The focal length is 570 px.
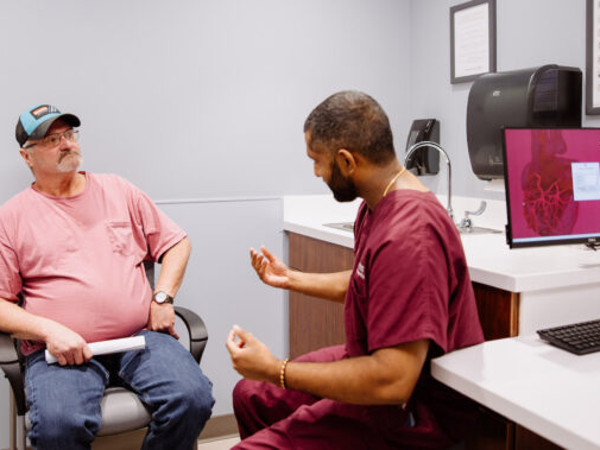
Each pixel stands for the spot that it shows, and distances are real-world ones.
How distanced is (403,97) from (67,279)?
6.36 feet

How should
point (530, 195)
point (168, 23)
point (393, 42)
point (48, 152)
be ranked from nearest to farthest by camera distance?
point (530, 195)
point (48, 152)
point (168, 23)
point (393, 42)

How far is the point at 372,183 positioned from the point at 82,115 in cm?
157

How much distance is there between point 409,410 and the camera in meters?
1.21

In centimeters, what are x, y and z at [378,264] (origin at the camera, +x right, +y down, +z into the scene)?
(15, 8, 111)

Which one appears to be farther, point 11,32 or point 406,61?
point 406,61

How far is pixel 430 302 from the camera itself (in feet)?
3.52

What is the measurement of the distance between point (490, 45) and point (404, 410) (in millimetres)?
1864

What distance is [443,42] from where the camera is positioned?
280 cm

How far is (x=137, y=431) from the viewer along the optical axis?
6.18 ft

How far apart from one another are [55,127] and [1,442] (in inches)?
51.0

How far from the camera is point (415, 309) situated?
107 cm

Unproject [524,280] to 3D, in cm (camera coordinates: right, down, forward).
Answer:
(56, 14, 144)

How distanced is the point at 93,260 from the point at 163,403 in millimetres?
551

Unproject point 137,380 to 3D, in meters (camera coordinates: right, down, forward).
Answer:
(-0.50, 0.47, 1.75)

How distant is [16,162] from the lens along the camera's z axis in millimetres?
2260

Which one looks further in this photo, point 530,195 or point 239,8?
point 239,8

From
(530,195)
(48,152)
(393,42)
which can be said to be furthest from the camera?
(393,42)

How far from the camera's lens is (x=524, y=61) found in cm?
236

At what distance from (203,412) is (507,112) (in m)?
1.51

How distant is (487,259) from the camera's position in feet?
5.51

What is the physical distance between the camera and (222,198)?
259cm

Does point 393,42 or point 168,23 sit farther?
point 393,42
